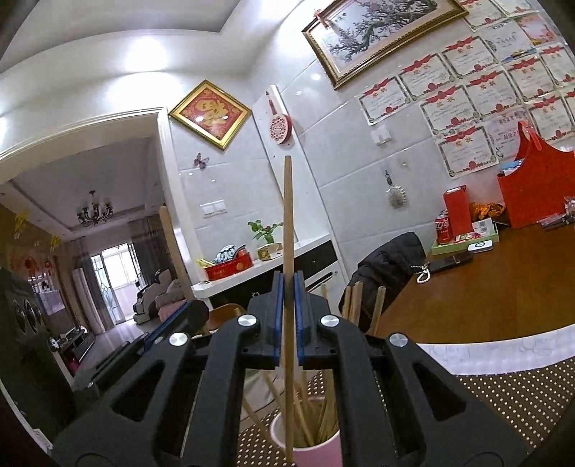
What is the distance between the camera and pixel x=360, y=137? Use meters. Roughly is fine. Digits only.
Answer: 1.16
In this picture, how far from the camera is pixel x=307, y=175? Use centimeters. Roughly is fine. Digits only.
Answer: 152
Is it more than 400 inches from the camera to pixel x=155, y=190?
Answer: No
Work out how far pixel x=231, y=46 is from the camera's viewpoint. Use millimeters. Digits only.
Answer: 1399
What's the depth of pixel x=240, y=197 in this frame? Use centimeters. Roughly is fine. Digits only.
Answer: 153
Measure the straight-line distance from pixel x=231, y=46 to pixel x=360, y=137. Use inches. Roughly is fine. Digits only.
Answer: 54
